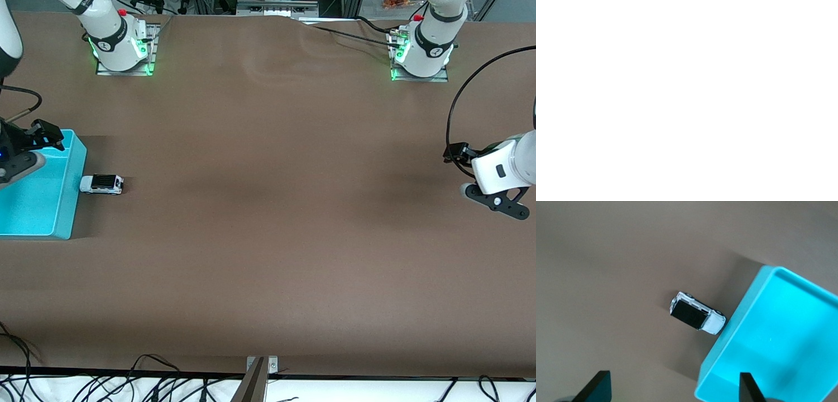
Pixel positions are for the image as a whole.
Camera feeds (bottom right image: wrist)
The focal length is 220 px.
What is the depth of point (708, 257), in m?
0.403
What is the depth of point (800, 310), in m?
0.425
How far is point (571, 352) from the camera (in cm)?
49.3
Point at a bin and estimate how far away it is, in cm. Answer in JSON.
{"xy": [792, 347], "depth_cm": 45.4}
